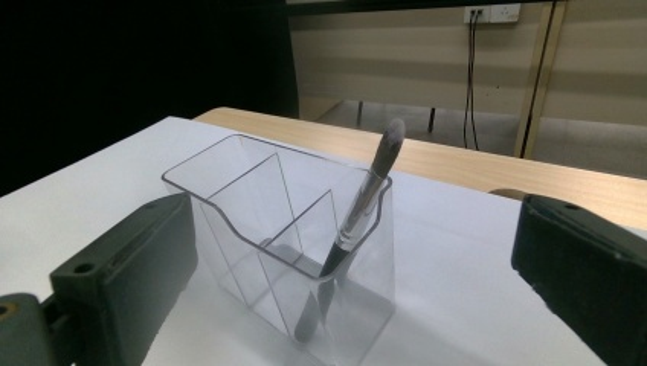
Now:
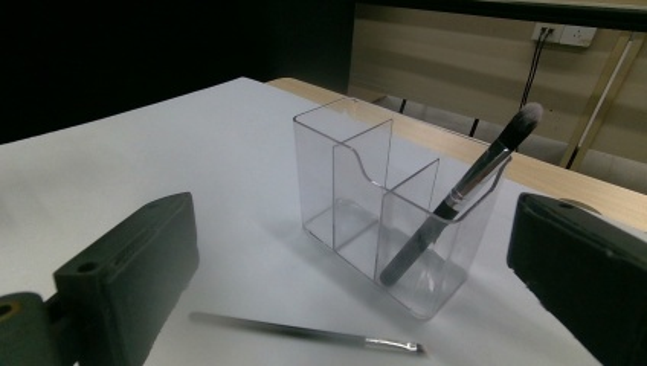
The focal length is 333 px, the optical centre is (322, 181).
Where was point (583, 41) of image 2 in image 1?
[511, 17]
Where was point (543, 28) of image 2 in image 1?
[472, 10]
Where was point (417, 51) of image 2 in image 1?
[360, 52]
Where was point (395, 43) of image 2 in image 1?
[338, 48]
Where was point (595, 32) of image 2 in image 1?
[520, 7]
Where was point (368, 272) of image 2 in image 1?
[283, 330]
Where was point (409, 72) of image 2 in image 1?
[357, 74]
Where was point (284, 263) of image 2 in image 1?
[194, 334]
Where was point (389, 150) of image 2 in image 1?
[285, 185]
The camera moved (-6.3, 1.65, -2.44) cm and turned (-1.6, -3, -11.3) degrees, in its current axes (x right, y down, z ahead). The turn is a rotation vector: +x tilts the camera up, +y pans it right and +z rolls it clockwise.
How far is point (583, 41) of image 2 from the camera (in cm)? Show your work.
In image 1: (511, 17)
Lens distortion: small
With the camera's turn undone = (511, 17) rotated by (1.6, 3, 11.3) degrees = (569, 44)
Shift in x = 569 - 583 = -14 px
Pixels from centre = 569 - 322 = 247 px
Depth = (focal length * move right - pixels from centre * move ahead) / shift = (333 * (-6.3) - 247 * (-2.44)) / (-14) = (-2097.9 - (-602.68)) / (-14) = -1495.22 / (-14) = 106.8 cm
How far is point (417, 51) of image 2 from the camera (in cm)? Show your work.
In image 1: (360, 52)
Lens distortion: small
With the camera's turn undone = (360, 52) rotated by (1.6, 3, 11.3) degrees = (404, 52)
Shift in x = 404 - 417 = -13 px
Pixels from centre = 404 - 322 = 82 px
Depth = (focal length * move right - pixels from centre * move ahead) / shift = (333 * (-6.3) - 82 * (-2.44)) / (-13) = (-2097.9 - (-200.08)) / (-13) = -1897.82 / (-13) = 146.0 cm
